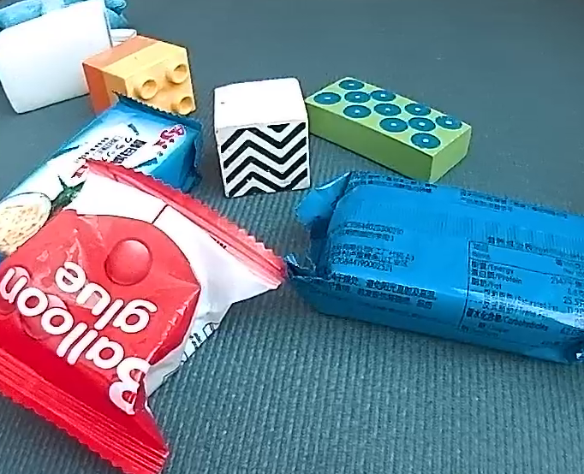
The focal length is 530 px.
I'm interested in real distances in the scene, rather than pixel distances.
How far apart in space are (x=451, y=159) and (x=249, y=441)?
0.409ft

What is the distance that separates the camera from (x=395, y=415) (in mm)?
120

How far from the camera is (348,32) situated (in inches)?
11.67

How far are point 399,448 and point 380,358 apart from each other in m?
0.026

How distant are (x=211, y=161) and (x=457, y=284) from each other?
0.115m

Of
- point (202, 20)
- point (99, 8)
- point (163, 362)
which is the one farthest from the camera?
point (202, 20)

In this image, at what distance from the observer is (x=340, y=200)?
0.150 m

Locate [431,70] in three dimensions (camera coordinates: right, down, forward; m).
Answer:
(0.070, -0.088, 0.258)

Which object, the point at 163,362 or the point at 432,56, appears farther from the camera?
the point at 432,56

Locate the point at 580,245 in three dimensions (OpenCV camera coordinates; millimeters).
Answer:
(78, 0, 129)

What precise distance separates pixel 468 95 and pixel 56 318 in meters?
0.206

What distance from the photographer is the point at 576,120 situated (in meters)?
0.224

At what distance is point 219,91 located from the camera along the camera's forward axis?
18.2 cm

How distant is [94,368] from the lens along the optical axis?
10.6 centimetres

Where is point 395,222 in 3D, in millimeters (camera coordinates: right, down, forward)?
(27, -4, 137)

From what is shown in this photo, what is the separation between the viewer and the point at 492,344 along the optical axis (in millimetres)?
126

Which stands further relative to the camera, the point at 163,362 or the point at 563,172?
the point at 563,172

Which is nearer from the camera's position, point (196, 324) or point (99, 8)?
point (196, 324)

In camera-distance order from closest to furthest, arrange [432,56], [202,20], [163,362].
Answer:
[163,362] → [432,56] → [202,20]

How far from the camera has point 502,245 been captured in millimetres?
131

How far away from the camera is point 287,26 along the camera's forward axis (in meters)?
0.308

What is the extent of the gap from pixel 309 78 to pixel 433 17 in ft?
0.418

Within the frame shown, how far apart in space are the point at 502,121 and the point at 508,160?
3.3 centimetres
